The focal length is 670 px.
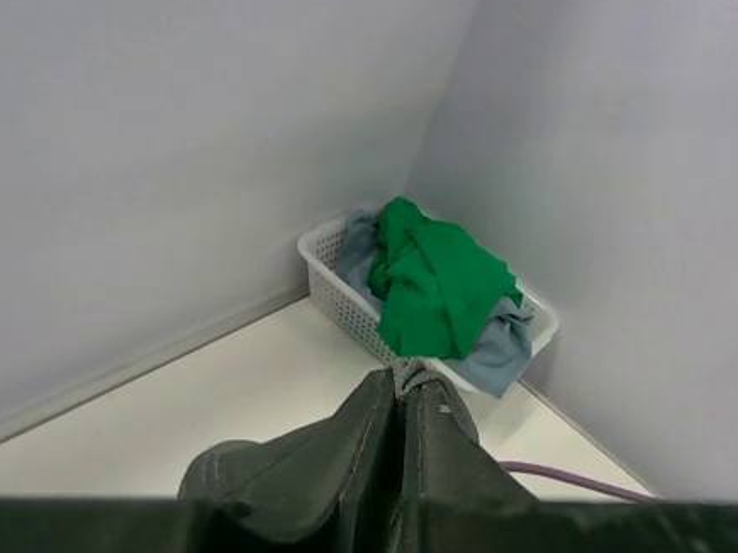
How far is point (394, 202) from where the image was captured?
40.73 inches

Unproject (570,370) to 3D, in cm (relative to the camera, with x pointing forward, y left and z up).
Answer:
(101.5, -31.8, -14.8)

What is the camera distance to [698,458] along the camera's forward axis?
0.91m

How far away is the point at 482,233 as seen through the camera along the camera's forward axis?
3.421 ft

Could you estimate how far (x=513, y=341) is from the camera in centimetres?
84.4

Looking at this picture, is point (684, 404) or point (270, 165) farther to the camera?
point (684, 404)

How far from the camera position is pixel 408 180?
1106 millimetres

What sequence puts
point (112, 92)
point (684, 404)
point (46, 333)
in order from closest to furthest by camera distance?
point (112, 92) → point (46, 333) → point (684, 404)

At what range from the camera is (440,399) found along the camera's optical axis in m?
0.12

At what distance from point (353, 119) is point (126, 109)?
0.34 meters

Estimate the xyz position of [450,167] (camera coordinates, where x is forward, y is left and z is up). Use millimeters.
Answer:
(1041, -129, 170)

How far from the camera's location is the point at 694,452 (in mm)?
914

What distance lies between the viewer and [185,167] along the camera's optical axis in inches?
28.36

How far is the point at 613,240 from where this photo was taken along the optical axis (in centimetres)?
89.6

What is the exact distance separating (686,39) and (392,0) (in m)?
0.35

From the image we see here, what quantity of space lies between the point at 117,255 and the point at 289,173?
0.24 m

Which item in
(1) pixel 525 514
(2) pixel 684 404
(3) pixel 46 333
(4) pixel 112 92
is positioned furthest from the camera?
(2) pixel 684 404

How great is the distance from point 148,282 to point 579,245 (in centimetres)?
57.8

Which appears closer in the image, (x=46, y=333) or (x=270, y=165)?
(x=46, y=333)

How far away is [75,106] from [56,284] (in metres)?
0.20

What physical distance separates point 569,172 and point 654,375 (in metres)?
0.32

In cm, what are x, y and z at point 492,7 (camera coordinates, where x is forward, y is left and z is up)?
(90.6, -17.0, 36.5)

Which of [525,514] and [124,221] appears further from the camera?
[124,221]
